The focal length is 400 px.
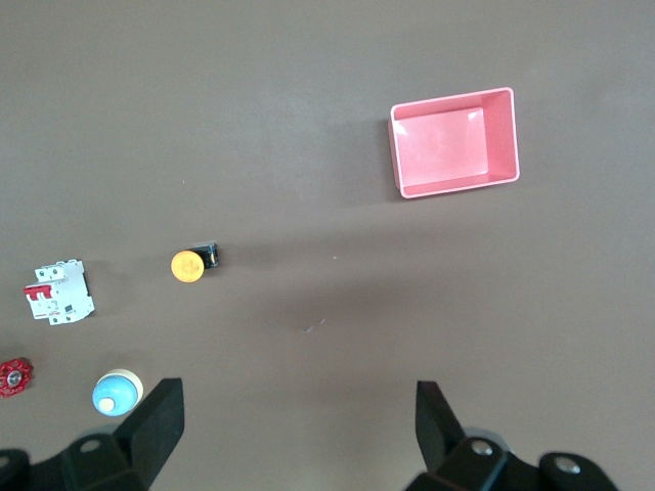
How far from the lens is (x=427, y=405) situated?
0.424ft

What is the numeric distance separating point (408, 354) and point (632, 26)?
0.53 m

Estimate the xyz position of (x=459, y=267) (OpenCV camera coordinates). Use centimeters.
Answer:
(18.5, 2.9, 56.7)

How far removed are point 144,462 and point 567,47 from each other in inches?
24.83

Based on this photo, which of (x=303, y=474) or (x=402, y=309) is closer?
(x=402, y=309)

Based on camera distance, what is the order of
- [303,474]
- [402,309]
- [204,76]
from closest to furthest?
[204,76] < [402,309] < [303,474]

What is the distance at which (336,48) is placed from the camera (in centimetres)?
50.8

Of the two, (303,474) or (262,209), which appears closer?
(262,209)

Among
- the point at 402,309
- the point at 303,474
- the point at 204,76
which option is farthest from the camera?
the point at 303,474

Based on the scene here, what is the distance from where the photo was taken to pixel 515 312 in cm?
58.1

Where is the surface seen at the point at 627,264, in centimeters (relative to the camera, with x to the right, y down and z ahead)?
(43.4, 2.5, 57.1)

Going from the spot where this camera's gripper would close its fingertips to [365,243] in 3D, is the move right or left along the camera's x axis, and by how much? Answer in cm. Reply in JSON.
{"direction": "right", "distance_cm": 6.1}

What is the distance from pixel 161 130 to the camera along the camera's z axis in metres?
0.52

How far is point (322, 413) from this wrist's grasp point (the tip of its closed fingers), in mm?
483

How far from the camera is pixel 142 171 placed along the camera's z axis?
531 mm

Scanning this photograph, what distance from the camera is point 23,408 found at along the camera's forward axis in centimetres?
59.5

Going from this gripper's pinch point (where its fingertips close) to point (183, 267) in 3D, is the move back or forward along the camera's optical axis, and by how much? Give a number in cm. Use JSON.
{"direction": "forward", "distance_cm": 31.6}

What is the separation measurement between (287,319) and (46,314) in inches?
12.18

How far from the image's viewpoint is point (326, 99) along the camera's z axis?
52.0 centimetres

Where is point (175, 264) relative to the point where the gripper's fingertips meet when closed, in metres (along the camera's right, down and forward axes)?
(-0.177, -0.039, 0.316)

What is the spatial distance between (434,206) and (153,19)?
0.44m

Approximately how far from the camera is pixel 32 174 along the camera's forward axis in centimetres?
52.9

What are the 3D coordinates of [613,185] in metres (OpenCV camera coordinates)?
(0.397, -0.086, 0.549)

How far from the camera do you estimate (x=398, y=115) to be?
50.2 cm

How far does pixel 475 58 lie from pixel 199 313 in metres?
0.51

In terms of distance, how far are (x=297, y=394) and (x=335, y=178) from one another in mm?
327

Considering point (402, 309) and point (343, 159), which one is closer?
point (343, 159)
